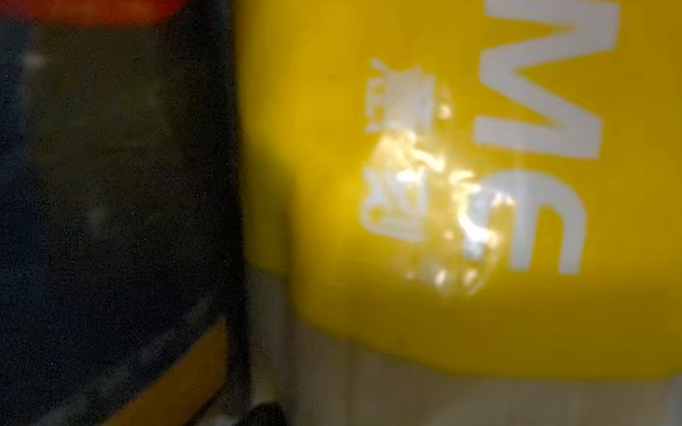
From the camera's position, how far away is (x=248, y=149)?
8.1 centimetres

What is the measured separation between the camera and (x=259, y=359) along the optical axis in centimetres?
9.9

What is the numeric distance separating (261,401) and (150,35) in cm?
6.3

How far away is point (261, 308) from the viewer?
92 mm

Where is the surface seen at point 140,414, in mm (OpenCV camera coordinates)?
(-25, 25, 84)

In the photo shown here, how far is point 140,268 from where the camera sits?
0.257 ft

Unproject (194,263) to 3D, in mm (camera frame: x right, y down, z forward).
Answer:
(-20, 7, 87)

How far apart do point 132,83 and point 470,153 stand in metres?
0.043

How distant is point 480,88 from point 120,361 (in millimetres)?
58

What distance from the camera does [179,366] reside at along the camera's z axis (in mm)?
89

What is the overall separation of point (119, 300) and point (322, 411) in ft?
0.108

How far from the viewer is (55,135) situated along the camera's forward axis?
65 millimetres

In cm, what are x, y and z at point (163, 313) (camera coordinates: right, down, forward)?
(-2.3, 1.3, 8.3)

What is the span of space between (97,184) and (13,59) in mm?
16

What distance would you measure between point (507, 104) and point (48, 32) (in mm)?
50

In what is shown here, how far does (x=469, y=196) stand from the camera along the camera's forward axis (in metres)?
0.064

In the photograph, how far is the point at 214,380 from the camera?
0.097 metres

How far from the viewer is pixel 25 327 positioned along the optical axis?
2.66 inches
